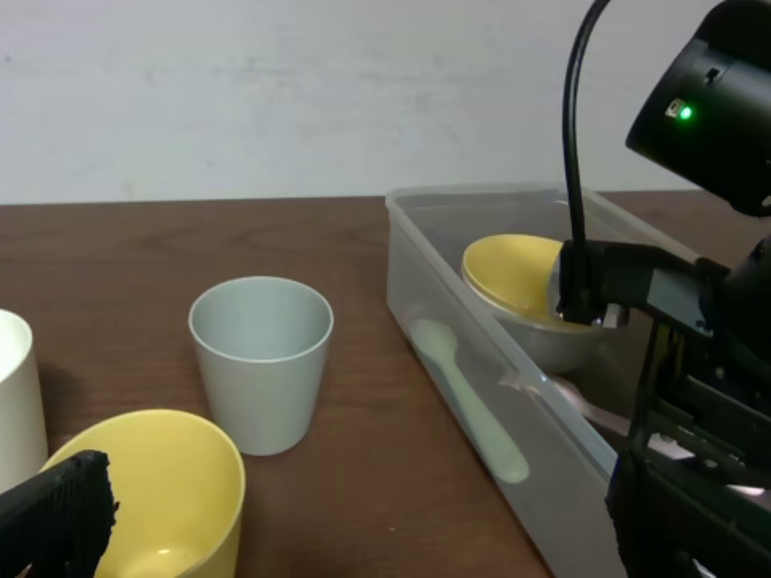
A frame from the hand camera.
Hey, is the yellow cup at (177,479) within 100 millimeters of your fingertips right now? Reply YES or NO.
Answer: NO.
